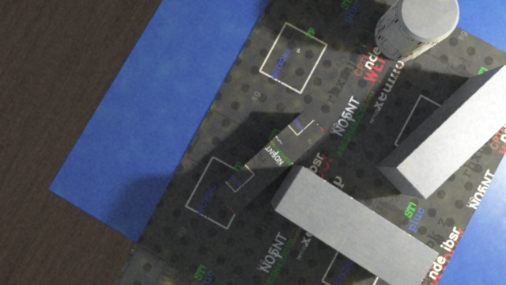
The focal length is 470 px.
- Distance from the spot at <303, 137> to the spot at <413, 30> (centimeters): 18.6 cm
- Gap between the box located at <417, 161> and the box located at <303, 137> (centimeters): 8.9 cm
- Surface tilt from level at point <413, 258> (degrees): 0°
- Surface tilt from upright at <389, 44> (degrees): 0°
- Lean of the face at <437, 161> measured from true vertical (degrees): 90°
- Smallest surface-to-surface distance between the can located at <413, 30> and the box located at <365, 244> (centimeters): 19.9 cm
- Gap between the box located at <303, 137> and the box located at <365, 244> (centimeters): 0.5 cm
